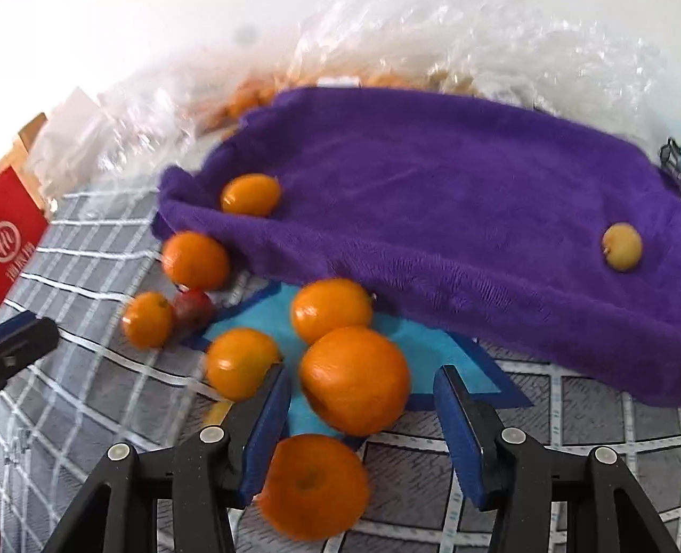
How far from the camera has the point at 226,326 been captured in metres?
0.167

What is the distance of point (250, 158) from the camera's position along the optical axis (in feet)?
0.786

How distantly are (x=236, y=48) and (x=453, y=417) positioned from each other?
1.716 feet

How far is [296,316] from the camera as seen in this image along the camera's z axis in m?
0.141

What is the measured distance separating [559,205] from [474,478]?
0.195 metres

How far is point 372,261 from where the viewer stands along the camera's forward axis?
0.461 ft

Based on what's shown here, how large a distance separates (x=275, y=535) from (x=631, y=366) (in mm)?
169

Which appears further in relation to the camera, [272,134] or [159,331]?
[272,134]

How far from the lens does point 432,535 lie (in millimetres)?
91

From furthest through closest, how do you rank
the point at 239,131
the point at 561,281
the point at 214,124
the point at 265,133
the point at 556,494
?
the point at 214,124
the point at 265,133
the point at 239,131
the point at 561,281
the point at 556,494

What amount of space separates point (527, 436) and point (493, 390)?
6.1cm

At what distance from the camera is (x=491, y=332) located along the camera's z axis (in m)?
0.134

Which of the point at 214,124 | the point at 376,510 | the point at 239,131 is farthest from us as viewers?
the point at 214,124

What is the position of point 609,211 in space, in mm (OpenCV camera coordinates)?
(189, -49, 172)

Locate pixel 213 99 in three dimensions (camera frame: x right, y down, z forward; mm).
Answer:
(-140, -192, 301)

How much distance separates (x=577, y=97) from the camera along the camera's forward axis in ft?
0.823

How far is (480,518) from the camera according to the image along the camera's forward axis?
0.091 meters

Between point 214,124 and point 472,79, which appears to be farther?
point 214,124

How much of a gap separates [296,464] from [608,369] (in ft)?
0.454

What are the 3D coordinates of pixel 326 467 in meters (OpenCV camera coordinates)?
(-0.005, 0.061, 0.093)

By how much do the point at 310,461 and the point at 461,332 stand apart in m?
0.089

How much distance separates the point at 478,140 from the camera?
246mm

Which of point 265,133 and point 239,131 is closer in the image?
point 239,131
